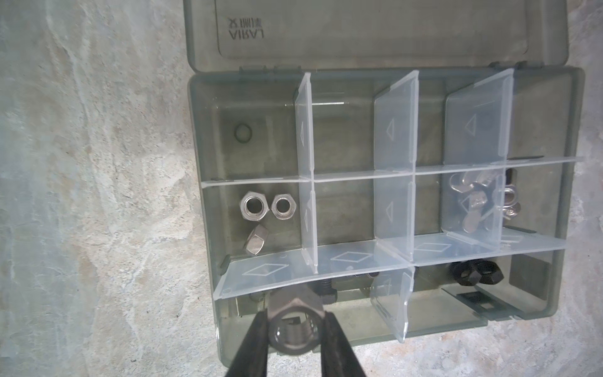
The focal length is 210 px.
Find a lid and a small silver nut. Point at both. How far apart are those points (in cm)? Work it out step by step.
Lid: at (311, 34), depth ≈ 18.2 cm
Small silver nut: at (254, 203), depth ≈ 19.4 cm
Offset in the image plane ≈ 14.6 cm
Depth offset = 19.4 - 18.2 = 1.2 cm
Straight-line distance = sqrt(offset in the image plane^2 + depth offset^2) = sqrt(14.6^2 + 1.2^2) = 14.6 cm
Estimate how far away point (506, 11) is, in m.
0.197
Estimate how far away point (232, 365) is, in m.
0.063
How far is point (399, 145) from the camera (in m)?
0.161
